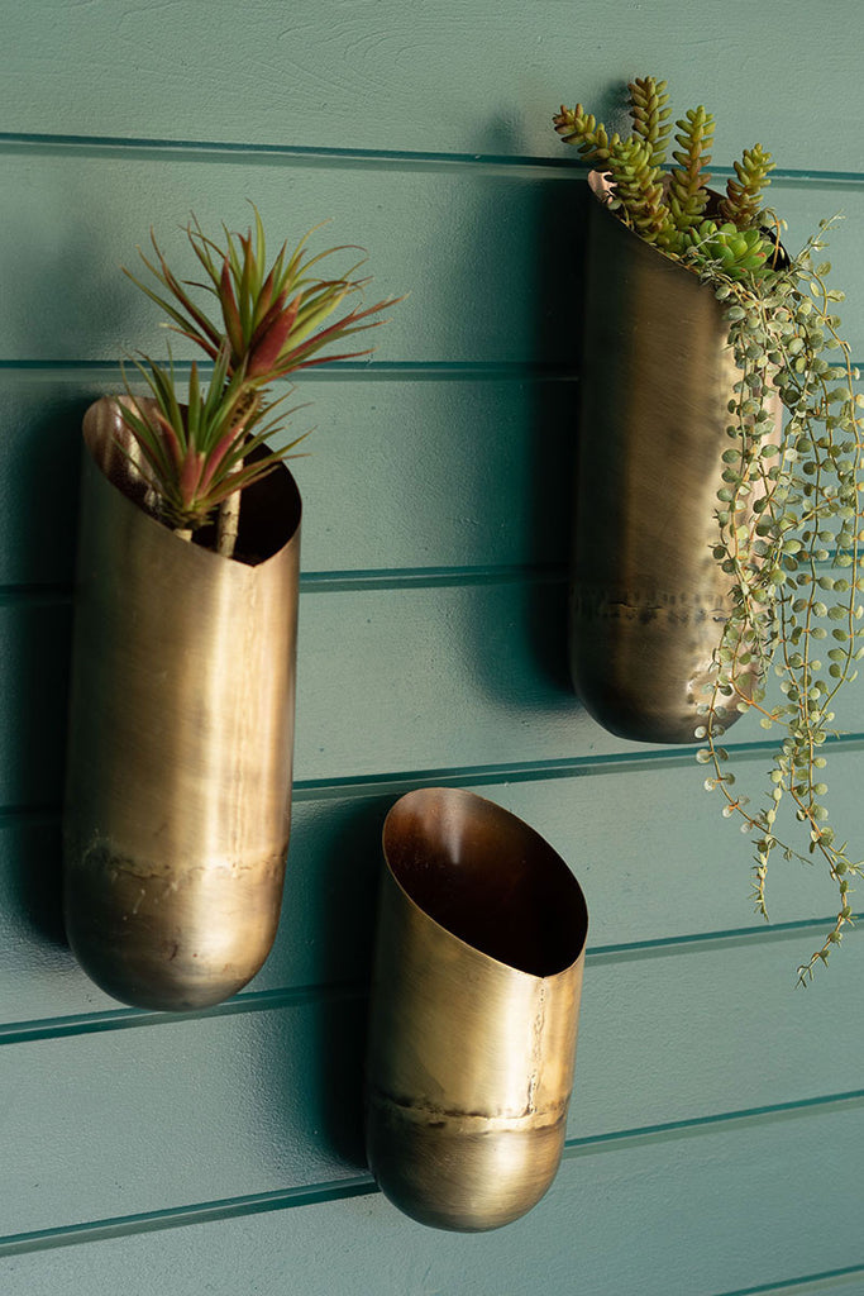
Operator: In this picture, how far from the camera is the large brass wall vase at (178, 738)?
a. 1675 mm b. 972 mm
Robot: b.
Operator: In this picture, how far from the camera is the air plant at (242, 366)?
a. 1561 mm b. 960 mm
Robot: b.
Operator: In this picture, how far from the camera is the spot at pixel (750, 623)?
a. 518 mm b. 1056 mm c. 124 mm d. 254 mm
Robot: b.
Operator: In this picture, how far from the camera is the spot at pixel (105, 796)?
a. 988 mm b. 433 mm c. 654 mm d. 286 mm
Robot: a.
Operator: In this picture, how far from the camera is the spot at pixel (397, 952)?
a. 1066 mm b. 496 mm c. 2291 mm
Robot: a.
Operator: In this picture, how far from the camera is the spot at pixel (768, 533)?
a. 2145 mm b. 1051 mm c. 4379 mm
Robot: b.
